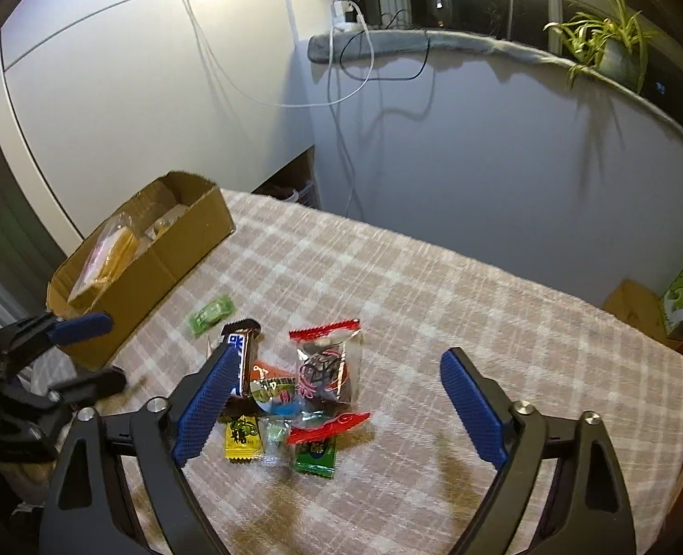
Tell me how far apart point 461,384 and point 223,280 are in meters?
0.243

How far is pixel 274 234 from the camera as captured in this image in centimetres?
29.9

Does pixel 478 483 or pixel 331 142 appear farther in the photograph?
pixel 331 142

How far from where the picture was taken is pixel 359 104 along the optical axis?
58.5cm

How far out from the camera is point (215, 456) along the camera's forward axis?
15.6 centimetres

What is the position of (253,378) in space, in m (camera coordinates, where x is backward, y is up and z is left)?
(-0.174, -0.069, 0.060)

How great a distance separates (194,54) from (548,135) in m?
0.704

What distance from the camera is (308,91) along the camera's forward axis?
612mm

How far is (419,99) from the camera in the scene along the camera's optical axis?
50.0cm

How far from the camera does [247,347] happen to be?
0.196 meters

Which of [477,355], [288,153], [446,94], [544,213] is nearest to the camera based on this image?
[477,355]

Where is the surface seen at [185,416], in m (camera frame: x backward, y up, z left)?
(-0.065, -0.041, 0.046)

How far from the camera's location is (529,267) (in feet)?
2.081

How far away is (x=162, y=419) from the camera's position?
62 mm

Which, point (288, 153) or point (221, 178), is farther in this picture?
point (288, 153)

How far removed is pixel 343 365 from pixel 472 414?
0.335 ft

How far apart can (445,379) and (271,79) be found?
26.79 inches

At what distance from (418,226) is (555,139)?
0.458 meters

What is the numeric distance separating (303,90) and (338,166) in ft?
0.809

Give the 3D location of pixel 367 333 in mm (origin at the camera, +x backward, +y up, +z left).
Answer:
(-213, -44, -20)

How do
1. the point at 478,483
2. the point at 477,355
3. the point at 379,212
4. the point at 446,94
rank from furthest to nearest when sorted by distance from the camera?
the point at 379,212 → the point at 446,94 → the point at 477,355 → the point at 478,483

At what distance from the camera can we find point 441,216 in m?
0.700

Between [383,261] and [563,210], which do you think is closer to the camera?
[383,261]
